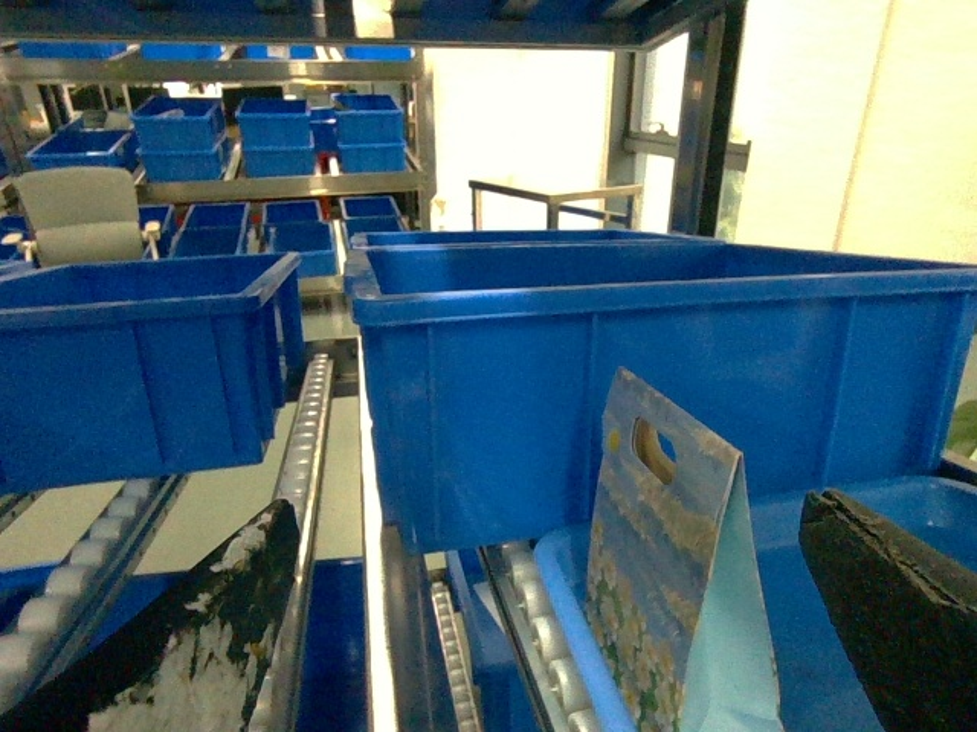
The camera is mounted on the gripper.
Q: Panning which way, right or left, would be a mistake if you want the larger blue bin at pixel (819, 359) centred in the shot?
A: Left
Q: To look directly at the larger blue bin at pixel (819, 359), should a person facing the camera head-on turn right or left?
A: Left
